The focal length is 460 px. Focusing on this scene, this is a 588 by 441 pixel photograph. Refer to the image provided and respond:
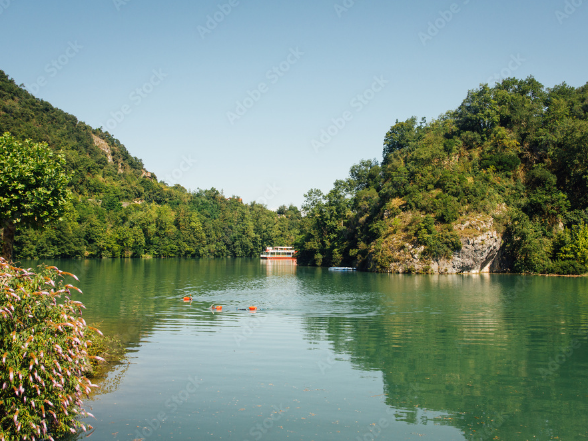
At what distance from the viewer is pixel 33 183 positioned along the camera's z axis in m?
21.6

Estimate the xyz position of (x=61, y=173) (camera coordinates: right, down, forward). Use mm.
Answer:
(-11278, -2278, 22773)

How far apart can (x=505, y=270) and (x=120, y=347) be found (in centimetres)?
7078

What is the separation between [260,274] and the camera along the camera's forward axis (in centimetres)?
7646

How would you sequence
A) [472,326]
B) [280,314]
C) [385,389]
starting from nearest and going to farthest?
[385,389] → [472,326] → [280,314]

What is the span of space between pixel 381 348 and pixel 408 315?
1069 centimetres

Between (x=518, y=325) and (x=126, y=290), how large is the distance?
1365 inches

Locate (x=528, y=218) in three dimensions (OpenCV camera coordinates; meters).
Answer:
(38.56, -0.37, 75.45)

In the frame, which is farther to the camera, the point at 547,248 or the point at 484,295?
the point at 547,248

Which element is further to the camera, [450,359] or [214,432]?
[450,359]

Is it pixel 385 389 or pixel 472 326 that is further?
pixel 472 326

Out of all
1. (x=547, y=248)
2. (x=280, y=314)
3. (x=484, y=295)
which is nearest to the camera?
(x=280, y=314)

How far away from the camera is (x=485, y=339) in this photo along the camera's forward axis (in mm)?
23587

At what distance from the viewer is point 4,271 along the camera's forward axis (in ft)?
33.6

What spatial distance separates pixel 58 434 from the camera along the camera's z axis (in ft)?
36.5

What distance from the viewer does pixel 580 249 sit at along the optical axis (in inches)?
2713

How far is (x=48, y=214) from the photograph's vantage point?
22694 millimetres

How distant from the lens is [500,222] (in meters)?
76.2

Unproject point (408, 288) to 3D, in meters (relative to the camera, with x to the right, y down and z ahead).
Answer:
(12.60, 7.43, 50.72)

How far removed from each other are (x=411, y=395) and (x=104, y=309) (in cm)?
2479

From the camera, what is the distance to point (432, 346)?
2209 cm

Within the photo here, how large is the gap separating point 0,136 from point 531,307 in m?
35.4

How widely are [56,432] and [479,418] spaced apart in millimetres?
10914
